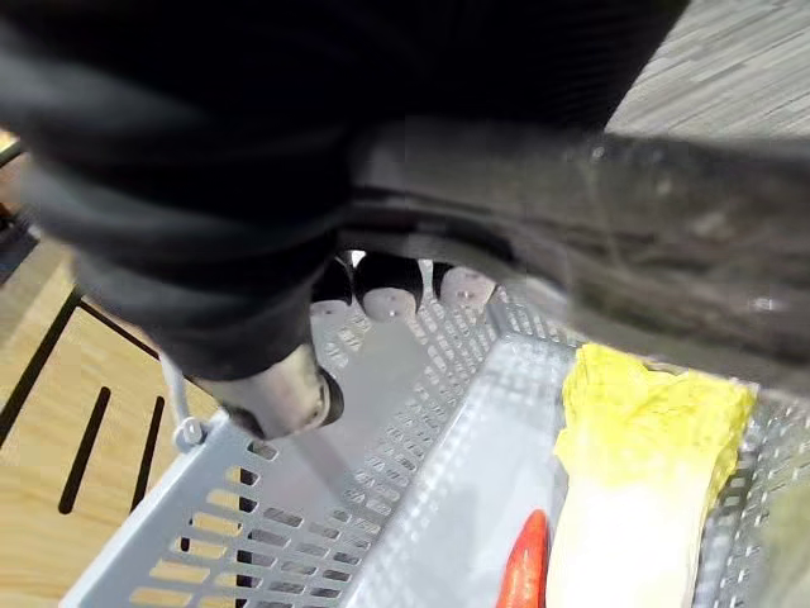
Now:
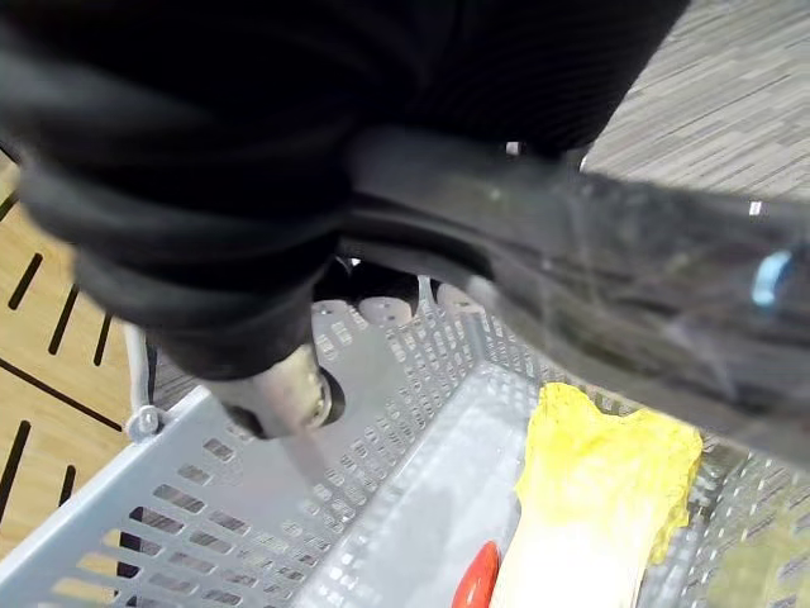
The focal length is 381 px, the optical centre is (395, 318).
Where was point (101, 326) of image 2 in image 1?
hidden
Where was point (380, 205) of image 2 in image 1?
on the gripper
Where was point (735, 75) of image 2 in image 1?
out of view
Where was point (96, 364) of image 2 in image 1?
hidden
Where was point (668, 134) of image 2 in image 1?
[772, 109]
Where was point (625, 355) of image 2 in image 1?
on the gripper
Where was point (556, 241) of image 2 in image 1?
moved
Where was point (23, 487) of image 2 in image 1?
[153, 467]
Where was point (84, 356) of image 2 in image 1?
hidden
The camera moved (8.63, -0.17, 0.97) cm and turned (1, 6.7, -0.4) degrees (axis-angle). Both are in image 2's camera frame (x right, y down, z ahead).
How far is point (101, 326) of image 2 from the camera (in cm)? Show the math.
Match in image 1: hidden, so can't triangulate
Depth ≈ 91.1 cm
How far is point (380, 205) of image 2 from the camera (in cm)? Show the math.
Match in image 1: it moves with the camera, so can't triangulate
Depth ≈ 6.7 cm
